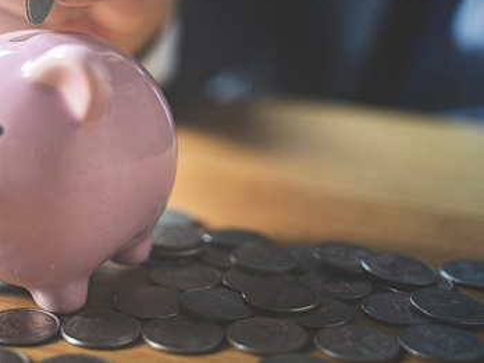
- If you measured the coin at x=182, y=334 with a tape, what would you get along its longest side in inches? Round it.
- 1 inch.
